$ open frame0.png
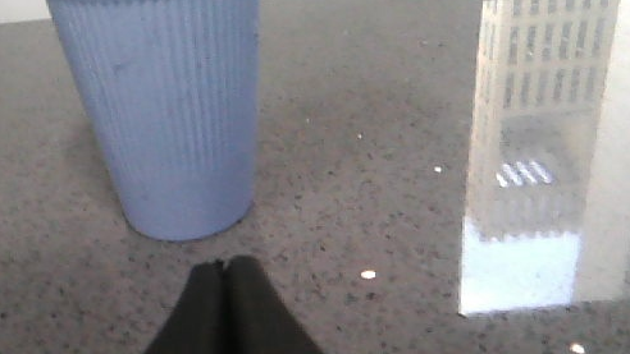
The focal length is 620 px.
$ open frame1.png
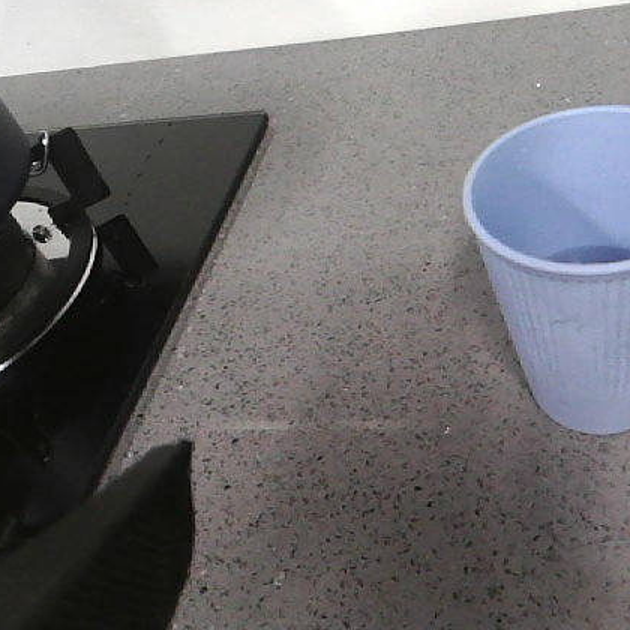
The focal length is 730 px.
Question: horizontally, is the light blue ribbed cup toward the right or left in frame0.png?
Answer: left

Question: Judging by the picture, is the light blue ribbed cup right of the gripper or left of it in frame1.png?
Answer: right

